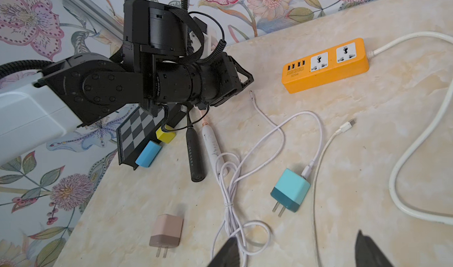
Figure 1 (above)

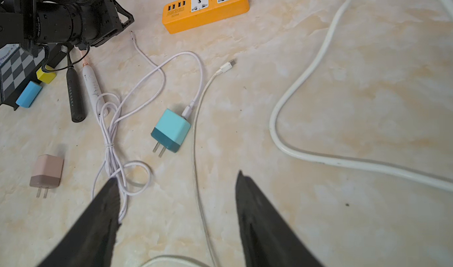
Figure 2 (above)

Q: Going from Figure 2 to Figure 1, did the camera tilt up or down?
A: up
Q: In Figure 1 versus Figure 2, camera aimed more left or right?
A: left
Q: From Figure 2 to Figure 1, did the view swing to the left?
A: yes
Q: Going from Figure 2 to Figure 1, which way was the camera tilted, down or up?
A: up
